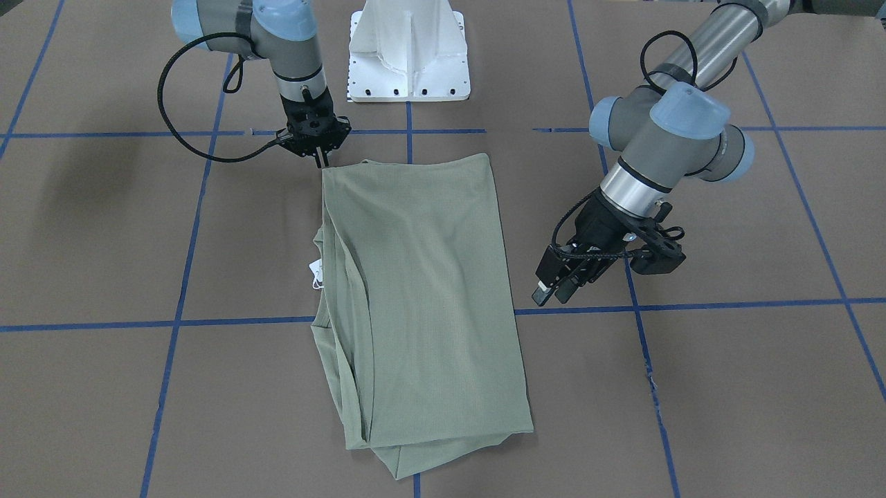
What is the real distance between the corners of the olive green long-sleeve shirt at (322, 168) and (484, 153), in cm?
31.9
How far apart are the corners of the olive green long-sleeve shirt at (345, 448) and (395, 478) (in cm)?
8.9
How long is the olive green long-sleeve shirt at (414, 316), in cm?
55.3
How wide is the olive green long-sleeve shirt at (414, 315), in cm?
35.3
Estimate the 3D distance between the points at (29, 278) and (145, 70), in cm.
48.9
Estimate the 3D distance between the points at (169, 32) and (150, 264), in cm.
58.0
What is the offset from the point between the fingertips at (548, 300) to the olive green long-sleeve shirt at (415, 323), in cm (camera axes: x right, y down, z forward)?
-20.4, 5.0, 10.9
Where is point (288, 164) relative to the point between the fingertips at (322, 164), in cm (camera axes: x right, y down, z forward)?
-7.9, -0.9, 3.9
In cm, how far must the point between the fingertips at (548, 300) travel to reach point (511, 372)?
15.4
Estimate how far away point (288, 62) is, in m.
0.68
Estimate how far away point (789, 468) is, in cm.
75.5
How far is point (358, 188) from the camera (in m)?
0.92
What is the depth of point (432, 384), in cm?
77.8
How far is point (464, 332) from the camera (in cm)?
80.4
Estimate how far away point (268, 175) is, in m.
0.93
